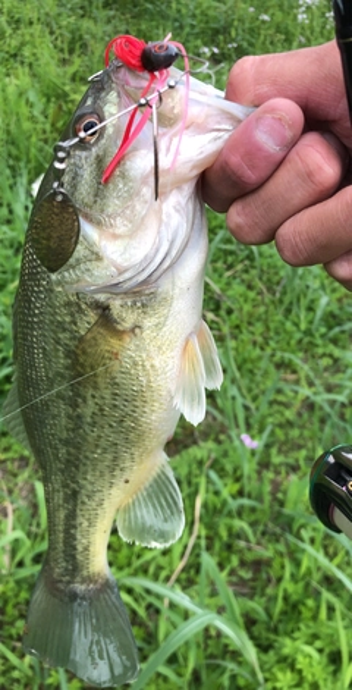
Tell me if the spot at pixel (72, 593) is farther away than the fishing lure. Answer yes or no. yes
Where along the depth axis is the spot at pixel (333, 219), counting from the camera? 0.408 metres
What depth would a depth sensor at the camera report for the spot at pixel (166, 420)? 0.466 metres
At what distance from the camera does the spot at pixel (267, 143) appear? 0.392 metres
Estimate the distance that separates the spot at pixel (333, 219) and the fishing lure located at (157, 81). 0.088 metres
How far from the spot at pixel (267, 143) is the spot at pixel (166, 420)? 0.138 metres
